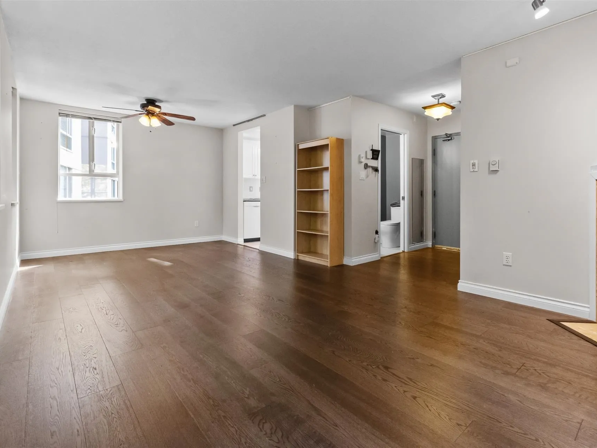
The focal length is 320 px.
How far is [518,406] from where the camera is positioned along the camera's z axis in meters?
1.54

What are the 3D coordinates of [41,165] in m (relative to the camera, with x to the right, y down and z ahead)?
(-4.15, -0.94, 4.96)

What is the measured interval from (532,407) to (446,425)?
0.48 m

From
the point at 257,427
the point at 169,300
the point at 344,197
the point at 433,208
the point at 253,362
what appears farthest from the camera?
the point at 433,208

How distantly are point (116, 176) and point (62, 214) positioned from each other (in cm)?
110

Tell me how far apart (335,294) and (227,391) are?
1.84 metres

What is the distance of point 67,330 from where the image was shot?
232 centimetres

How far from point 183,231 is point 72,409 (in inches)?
213

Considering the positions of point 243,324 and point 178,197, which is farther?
point 178,197

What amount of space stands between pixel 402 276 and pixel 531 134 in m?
2.02

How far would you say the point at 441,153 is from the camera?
20.0 feet

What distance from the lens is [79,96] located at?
4.64 m

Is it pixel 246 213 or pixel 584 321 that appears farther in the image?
pixel 246 213

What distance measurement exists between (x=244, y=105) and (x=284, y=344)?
4.18 m

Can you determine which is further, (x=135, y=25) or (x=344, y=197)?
(x=344, y=197)

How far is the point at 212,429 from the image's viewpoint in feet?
4.37

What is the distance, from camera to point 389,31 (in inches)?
113

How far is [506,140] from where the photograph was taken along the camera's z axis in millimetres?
3099

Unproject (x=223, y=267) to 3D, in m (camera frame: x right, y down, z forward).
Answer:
(-1.06, 0.62, 4.42)

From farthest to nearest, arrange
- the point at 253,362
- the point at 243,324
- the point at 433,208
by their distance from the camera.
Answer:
the point at 433,208 > the point at 243,324 > the point at 253,362

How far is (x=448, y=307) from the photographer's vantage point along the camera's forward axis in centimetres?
292

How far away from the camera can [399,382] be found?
1.71 metres

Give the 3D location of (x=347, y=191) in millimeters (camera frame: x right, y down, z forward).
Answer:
(736, -484, 4835)
